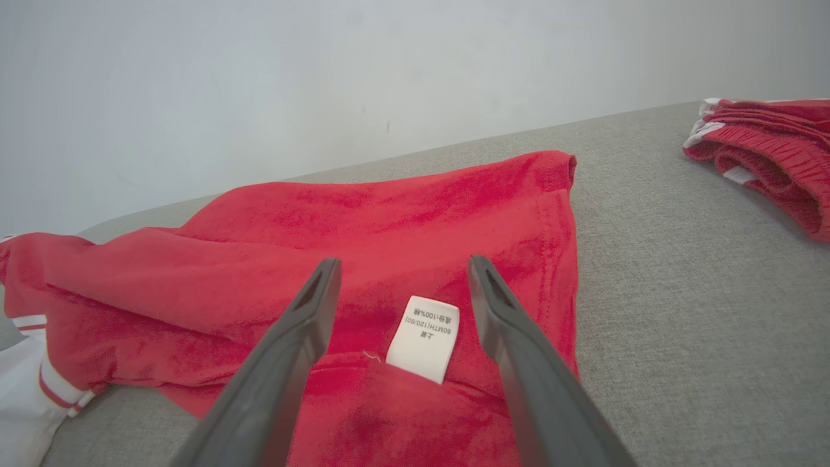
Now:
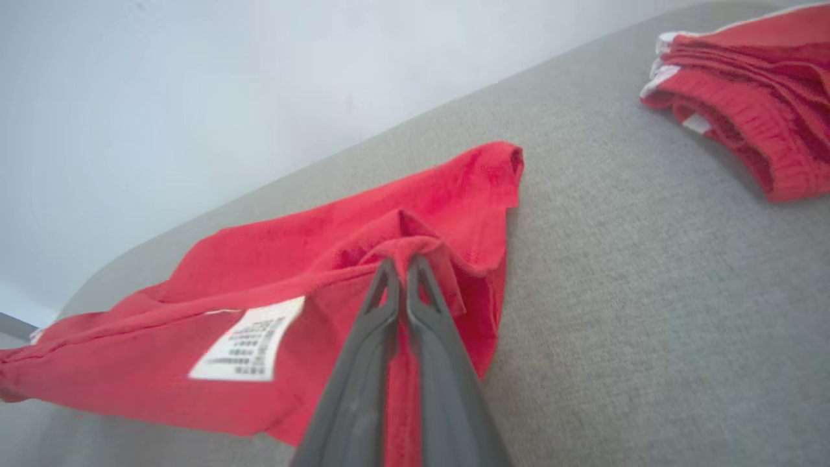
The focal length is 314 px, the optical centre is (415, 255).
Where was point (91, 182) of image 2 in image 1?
[117, 142]
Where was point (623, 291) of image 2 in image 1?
[676, 299]
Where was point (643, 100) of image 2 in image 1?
[686, 149]
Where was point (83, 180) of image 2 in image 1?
[109, 138]
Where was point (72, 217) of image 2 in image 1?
[84, 171]
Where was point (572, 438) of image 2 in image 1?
[626, 435]
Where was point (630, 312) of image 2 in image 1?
[684, 319]
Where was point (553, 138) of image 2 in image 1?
[597, 170]
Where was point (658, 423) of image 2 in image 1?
[721, 429]
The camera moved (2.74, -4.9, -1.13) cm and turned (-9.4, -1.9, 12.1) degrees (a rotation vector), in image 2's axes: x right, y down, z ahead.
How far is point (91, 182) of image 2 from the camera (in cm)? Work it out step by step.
In image 1: (117, 142)
Lens distortion: too large to triangulate
Depth by eye: about 59.5 cm
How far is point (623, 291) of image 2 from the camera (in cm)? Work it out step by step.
In image 1: (676, 299)
Lens distortion: small
Corrected for the turn = (676, 299) rotated by (9.4, 1.9, -12.1) degrees = (694, 190)
Disparity in y = 190 - 291 = -101 px
Pixels from centre = 190 - 255 = -65 px
Depth = (focal length * move down - pixels from centre * move ahead) / disparity = (314 * (-4.9) - (-65) * (-1.13)) / (-101) = (-1538.6 - 73.45) / (-101) = -1612.05 / (-101) = 16.0 cm
